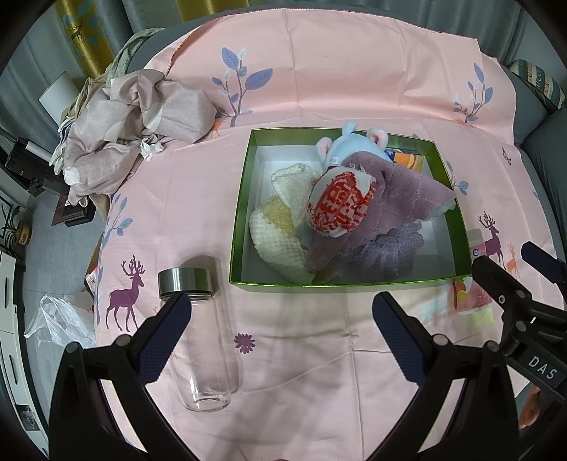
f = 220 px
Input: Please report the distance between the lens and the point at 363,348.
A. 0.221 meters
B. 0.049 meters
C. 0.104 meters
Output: A
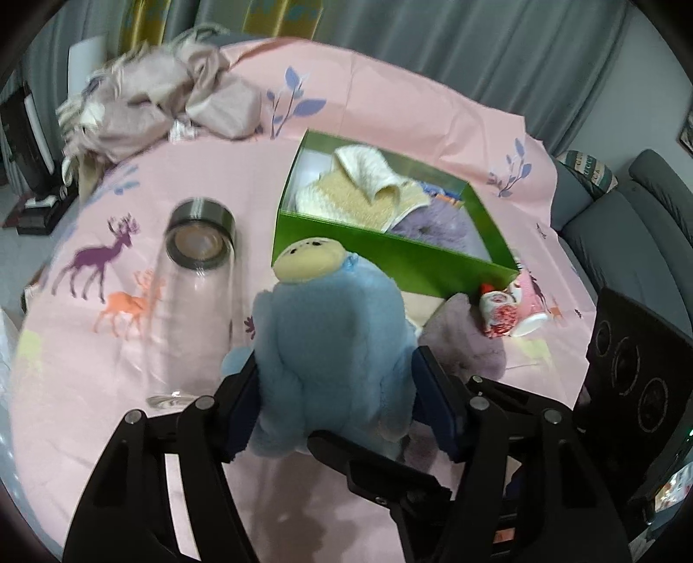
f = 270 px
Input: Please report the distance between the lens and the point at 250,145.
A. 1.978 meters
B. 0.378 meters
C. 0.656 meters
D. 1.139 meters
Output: B
